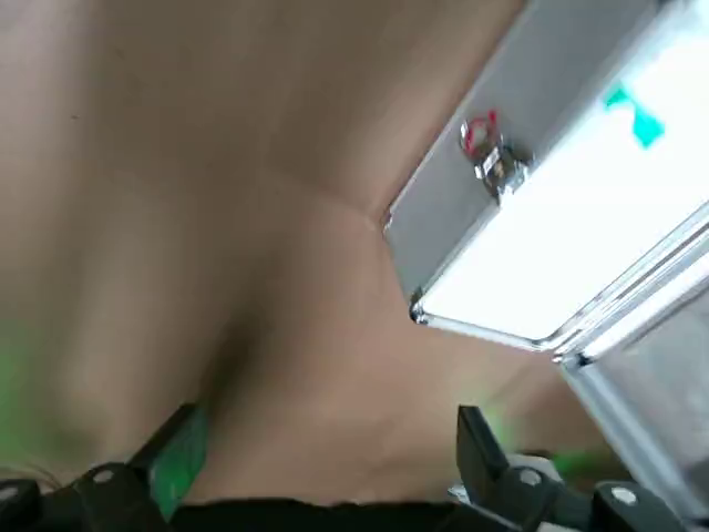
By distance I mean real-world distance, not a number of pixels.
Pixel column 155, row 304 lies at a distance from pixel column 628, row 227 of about 42 cm.
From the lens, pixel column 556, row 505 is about 9 cm away.
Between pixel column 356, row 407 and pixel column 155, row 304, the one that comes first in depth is pixel column 155, row 304.
